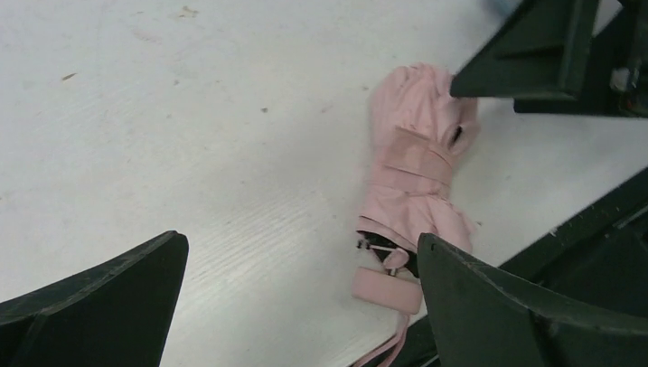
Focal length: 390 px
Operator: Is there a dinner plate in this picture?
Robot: No, there is no dinner plate in view.
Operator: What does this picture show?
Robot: A bundled pink fabric item with a band around it lies on a pale, speckled surface, with dark gripper parts at the edges of the view.
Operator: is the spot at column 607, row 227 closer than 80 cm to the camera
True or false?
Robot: true
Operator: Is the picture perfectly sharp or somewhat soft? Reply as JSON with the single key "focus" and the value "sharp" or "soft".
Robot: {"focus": "soft"}
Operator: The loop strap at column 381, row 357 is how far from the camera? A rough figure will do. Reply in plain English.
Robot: Somewhere near 31 cm.
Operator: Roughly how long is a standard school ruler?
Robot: About 30 centimetres
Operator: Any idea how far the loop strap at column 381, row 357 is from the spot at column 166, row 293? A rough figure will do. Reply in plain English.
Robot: Just about 23 cm.
